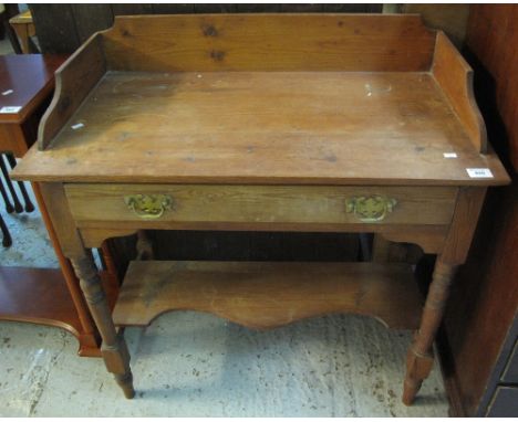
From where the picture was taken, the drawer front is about 1.44 meters away.
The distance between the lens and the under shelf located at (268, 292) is 1.85 meters.
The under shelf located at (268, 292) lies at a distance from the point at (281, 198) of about 0.47 meters.
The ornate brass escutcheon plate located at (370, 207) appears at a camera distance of 1.43 meters.
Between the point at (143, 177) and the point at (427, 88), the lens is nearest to the point at (143, 177).
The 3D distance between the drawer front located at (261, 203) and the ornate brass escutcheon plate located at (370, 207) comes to 0.21 meters.
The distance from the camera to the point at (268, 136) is 1.50 meters.
